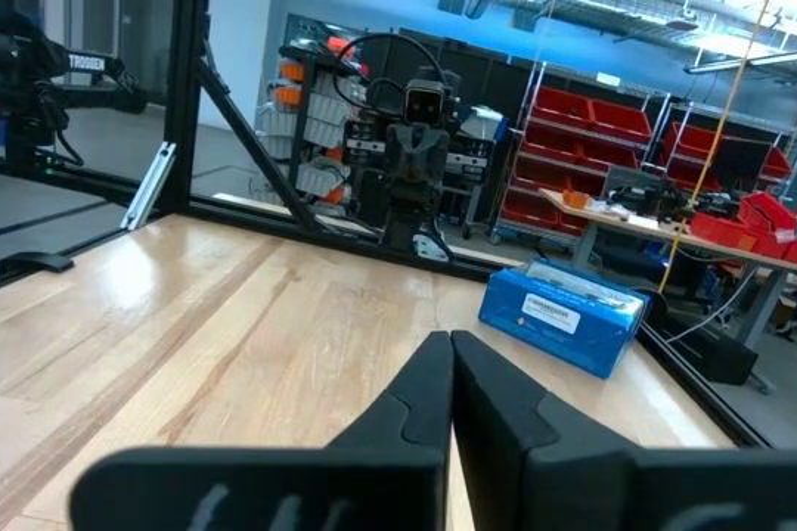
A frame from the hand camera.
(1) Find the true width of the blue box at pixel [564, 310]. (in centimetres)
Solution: 16.7 cm
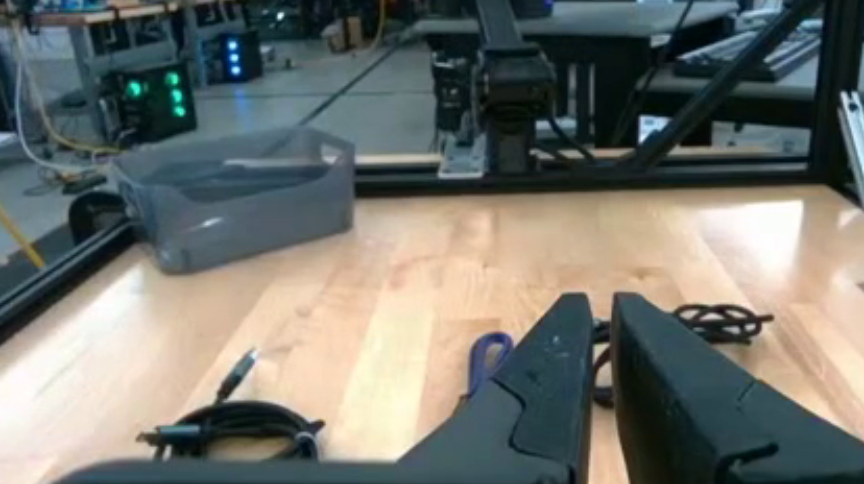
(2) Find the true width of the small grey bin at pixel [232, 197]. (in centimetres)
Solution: 18.6 cm
